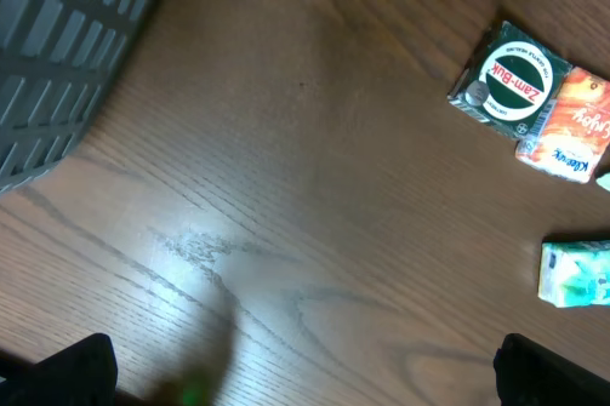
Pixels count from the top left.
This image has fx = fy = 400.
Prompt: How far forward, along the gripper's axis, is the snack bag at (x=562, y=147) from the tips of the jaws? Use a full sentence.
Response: Only counting the approach direction, the snack bag at (x=562, y=147) is forward of the fingertip plane by 21.8 cm.

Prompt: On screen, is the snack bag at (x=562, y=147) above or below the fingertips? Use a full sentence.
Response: In the camera image, the snack bag at (x=562, y=147) is above the fingertips.

